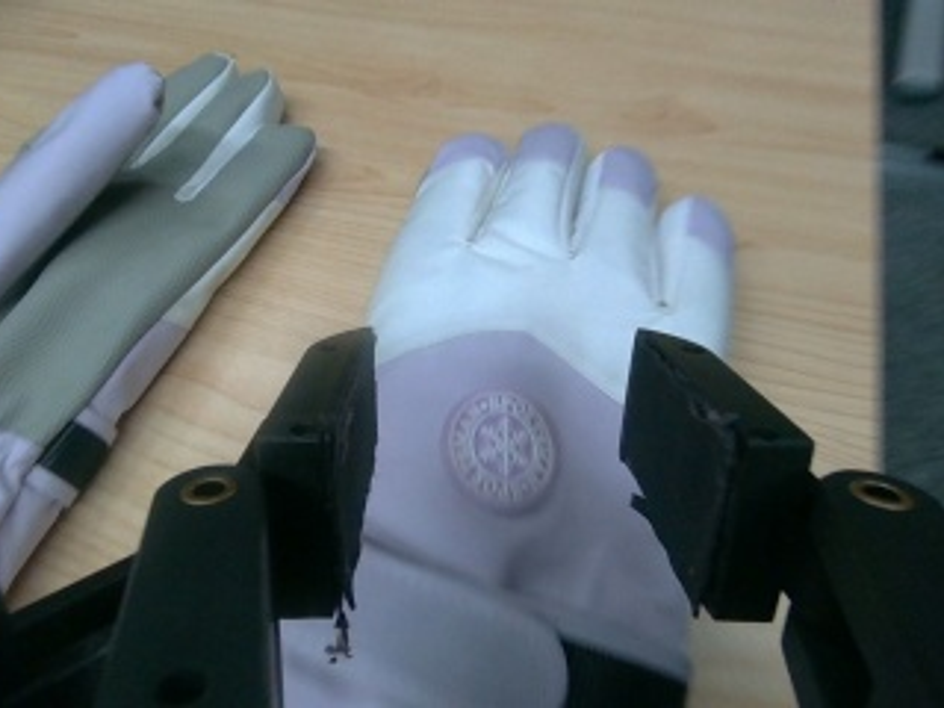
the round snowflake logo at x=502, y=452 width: 1 inch
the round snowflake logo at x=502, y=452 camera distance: 7 inches
